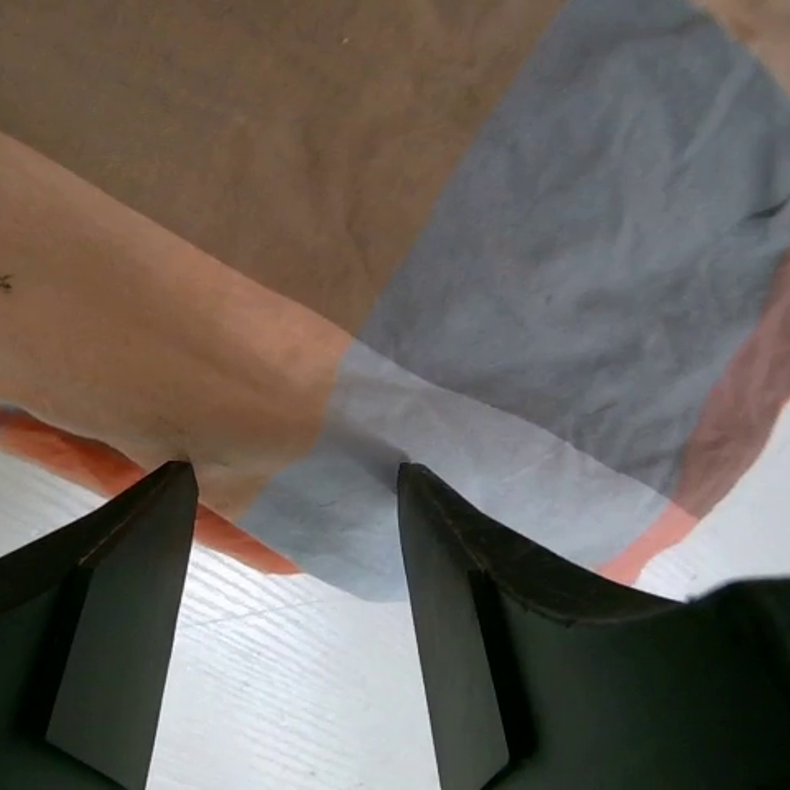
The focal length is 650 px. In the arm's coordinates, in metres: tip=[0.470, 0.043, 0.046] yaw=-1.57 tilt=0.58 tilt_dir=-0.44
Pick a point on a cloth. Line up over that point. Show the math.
Cloth: at (297, 247)
Where the gripper would land: (280, 452)
Error right in the image ~ 0.007 m
Error up in the image ~ 0.049 m
Image right, in the arm's axes = (cos(yaw), sin(yaw)) = (cos(-1.57), sin(-1.57)) = (0.001, -1.000)
Image up, in the arm's axes = (-sin(yaw), cos(yaw)) = (1.000, 0.001)
Move = error right * image right + error up * image up = 0.007 * (0.001, -1.000) + 0.049 * (1.000, 0.001) = (0.049, -0.007) m
Goal = tip + move = (0.470, 0.043) + (0.049, -0.007) = (0.519, 0.036) m
Length of the move = sqrt(0.049**2 + (-0.007)**2) = 0.049 m
Lined up before moving (within 0.02 m)? 0.049 >= 0.02, so no
